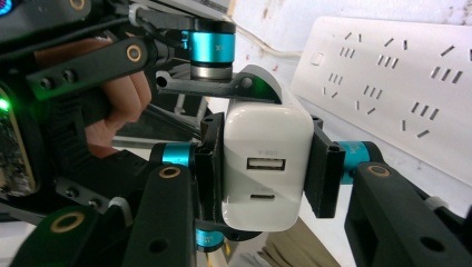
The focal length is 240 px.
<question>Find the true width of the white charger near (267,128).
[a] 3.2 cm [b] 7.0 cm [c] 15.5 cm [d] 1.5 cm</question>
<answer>[a] 3.2 cm</answer>
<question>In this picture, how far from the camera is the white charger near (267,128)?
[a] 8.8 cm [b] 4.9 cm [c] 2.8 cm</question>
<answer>[a] 8.8 cm</answer>
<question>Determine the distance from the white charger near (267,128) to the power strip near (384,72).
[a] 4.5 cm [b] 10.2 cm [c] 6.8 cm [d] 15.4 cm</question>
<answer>[d] 15.4 cm</answer>
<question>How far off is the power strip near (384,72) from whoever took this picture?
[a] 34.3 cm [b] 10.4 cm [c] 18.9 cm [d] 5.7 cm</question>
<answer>[c] 18.9 cm</answer>
